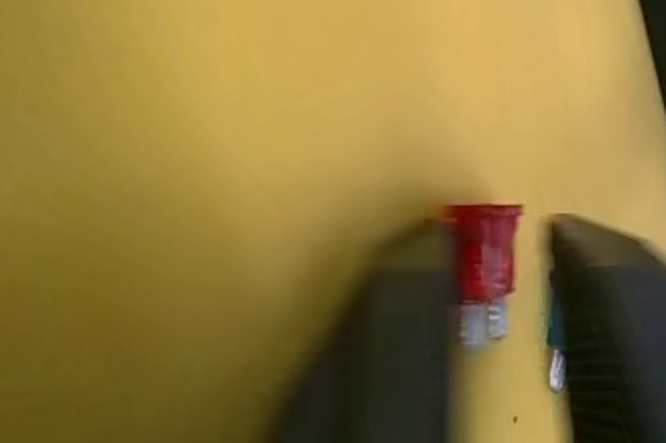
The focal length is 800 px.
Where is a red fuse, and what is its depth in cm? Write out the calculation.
Position in the image: (480, 246)
Edges: (485, 204), (485, 342)
Apparent size = 342 - 204 = 138 px
Actual size ≈ 1.8 cm
Depth = focal length * actual size / apparent size = 800 * 1.8 / 138 = 10.4 cm
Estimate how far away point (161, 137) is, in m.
0.06
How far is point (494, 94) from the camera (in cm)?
11.9
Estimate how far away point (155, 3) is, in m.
0.07
